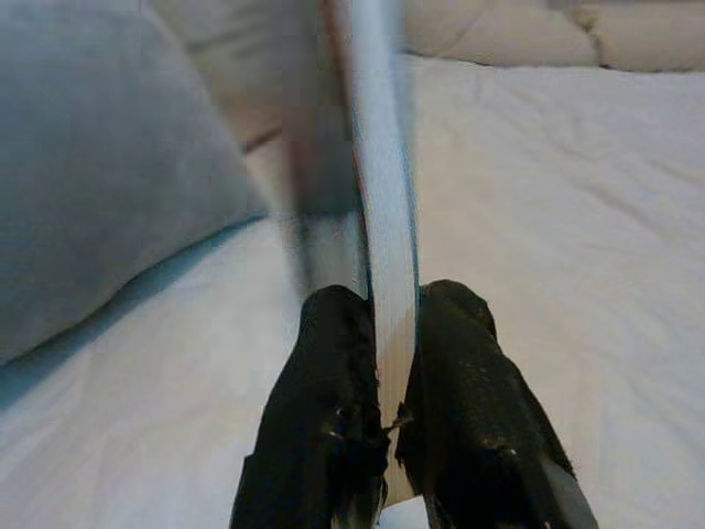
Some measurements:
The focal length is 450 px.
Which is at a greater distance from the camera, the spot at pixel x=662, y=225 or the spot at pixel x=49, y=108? the spot at pixel x=662, y=225
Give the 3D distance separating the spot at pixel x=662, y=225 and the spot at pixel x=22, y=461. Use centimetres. 55.9cm
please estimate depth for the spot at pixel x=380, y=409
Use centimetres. 7.0cm
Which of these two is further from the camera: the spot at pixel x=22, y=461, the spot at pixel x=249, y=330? the spot at pixel x=249, y=330
